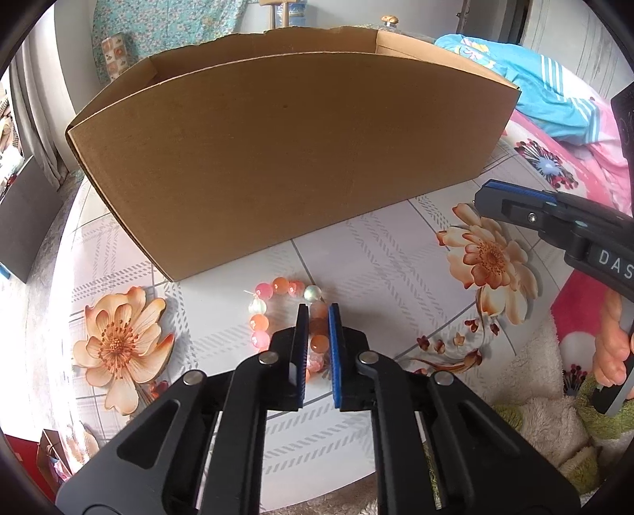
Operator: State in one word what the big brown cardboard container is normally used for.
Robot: Storage
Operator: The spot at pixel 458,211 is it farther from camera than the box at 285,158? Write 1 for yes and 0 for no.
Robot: 1
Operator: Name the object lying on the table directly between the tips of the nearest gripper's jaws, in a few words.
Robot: A beaded bracelet
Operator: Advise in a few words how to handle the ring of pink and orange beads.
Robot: Grip gently, avoid stretching it
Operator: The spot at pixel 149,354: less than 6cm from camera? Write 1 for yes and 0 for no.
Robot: 0
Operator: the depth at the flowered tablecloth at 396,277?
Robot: About 14.8cm.
